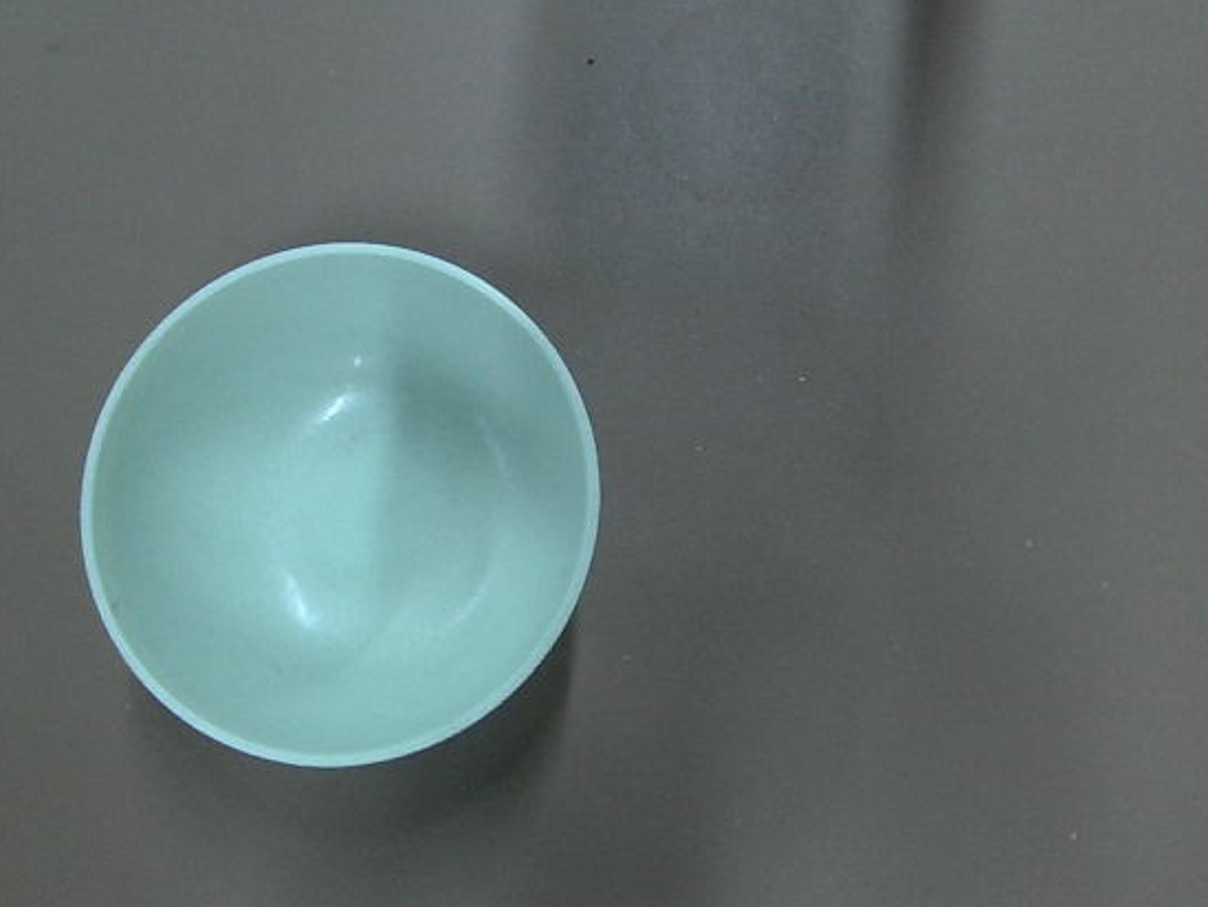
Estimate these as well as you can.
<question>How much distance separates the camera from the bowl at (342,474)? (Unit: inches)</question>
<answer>12.3</answer>
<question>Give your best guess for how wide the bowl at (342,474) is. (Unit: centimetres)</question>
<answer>13.3</answer>
